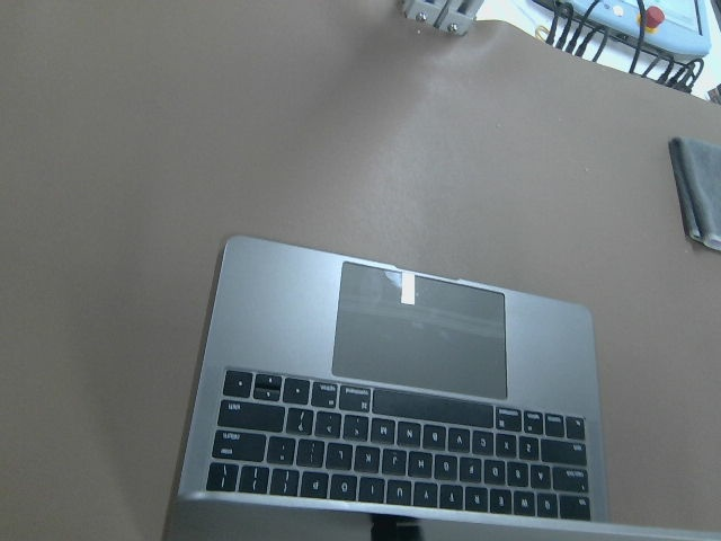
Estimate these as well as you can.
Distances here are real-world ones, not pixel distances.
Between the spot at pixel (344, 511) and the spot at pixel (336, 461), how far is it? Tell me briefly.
About 6.1 inches.

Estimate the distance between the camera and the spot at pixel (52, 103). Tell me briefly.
It's 14.5 inches away.

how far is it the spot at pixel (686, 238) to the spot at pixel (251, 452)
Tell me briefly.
roughly 18.2 inches

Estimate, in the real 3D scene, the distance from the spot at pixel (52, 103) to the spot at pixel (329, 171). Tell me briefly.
I'd say 8.0 inches.

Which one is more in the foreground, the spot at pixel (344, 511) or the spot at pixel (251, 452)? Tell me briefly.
The closer one is the spot at pixel (344, 511).

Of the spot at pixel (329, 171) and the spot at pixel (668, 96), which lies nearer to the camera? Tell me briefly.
I'd say the spot at pixel (329, 171).

